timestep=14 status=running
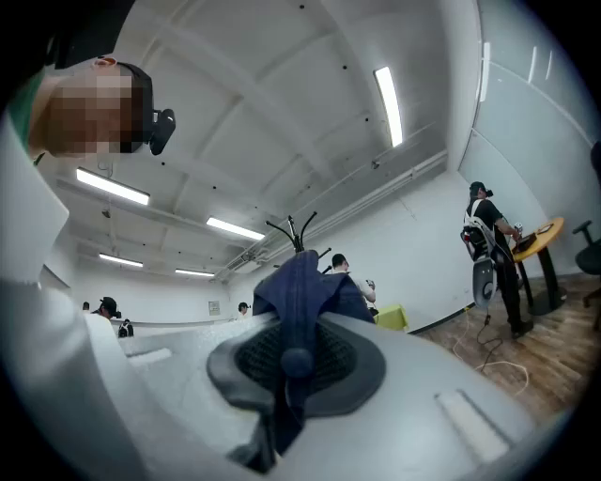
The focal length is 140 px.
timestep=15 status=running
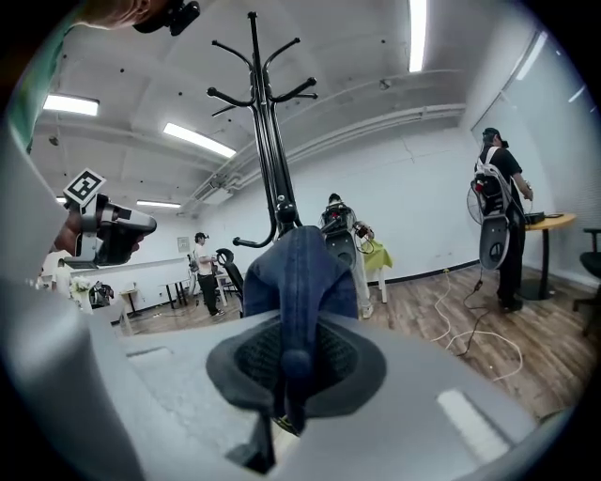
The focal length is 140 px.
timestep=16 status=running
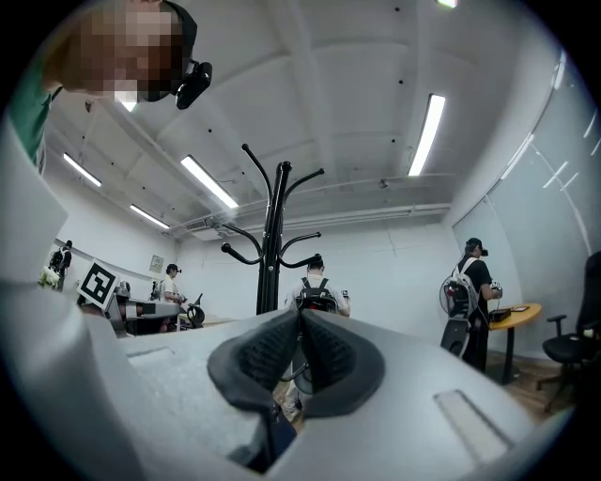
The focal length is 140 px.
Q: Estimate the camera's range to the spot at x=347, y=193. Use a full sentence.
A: The z-distance from the camera to the spot at x=347, y=193 is 308 centimeters.
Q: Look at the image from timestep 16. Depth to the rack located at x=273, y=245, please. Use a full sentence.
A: The rack located at x=273, y=245 has a depth from the camera of 38 centimeters.
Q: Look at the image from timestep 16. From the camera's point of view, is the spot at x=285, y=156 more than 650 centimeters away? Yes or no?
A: No.
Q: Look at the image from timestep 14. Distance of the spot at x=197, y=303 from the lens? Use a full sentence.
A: The camera sees the spot at x=197, y=303 at a depth of 444 centimeters.
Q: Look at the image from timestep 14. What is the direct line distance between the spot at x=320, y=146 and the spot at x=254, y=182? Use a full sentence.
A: distance from the spot at x=320, y=146 to the spot at x=254, y=182 is roughly 161 centimeters
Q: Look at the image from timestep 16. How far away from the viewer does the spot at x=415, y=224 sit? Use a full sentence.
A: The camera sees the spot at x=415, y=224 at a depth of 271 centimeters.
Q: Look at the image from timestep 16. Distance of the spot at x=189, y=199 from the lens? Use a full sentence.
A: From where the picture was taken, the spot at x=189, y=199 is about 318 centimeters away.
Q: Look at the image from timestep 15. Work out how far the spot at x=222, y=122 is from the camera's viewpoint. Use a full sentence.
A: The depth of the spot at x=222, y=122 is 218 centimeters.
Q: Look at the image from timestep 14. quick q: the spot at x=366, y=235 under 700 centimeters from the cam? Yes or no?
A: Yes.
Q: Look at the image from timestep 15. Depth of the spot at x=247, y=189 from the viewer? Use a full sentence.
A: Measured from the camera, the spot at x=247, y=189 is 378 centimeters away.
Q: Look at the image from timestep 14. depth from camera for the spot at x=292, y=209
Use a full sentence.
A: The distance from the camera to the spot at x=292, y=209 is 396 centimeters.
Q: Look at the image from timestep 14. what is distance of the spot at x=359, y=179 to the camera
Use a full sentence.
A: Along the camera's viewing axis, the spot at x=359, y=179 is 314 centimeters out.
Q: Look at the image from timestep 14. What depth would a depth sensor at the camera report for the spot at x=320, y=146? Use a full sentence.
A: From the look of it, the spot at x=320, y=146 is 261 centimeters from the camera.
